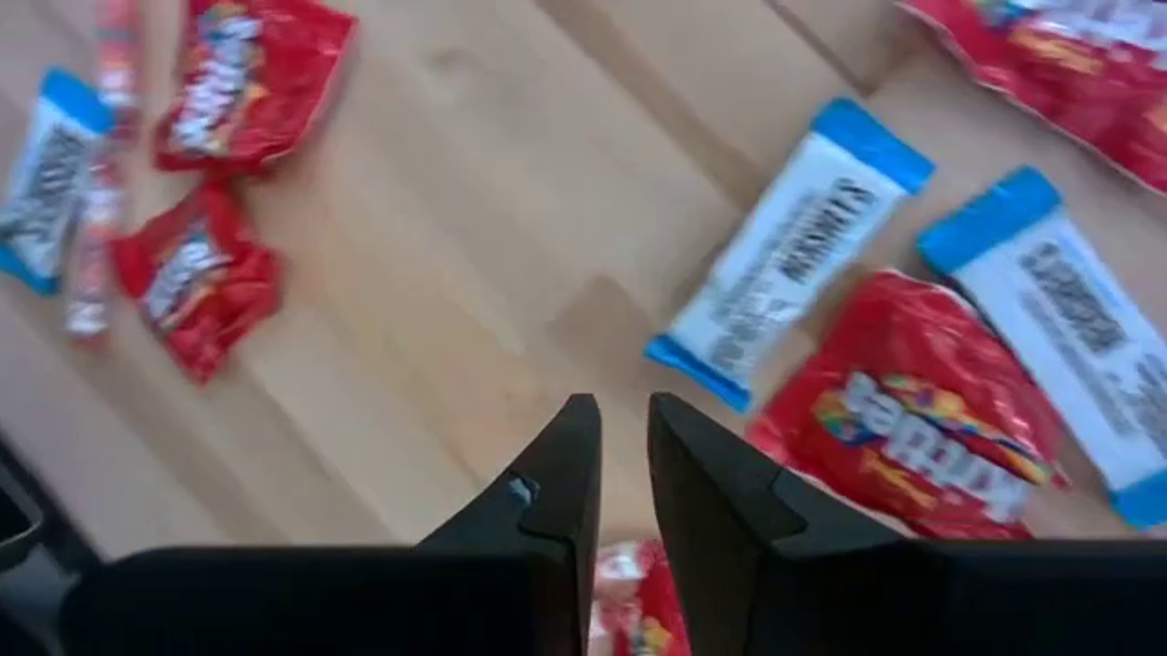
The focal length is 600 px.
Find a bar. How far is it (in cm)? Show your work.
Pixel: (788, 246)
Edges: (690, 376), (886, 130)
Size in the image = √((886 − 690)² + (376 − 130)²) = 315 px
Physical size ≈ 8.6 cm
Depth = focal length × physical size ÷ size in the image = 600 × 8.6 ÷ 315 = 16.4 cm
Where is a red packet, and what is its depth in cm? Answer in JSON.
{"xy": [903, 438], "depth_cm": 15.6}
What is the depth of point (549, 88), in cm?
18.7
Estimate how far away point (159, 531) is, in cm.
27.0
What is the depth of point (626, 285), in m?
0.19
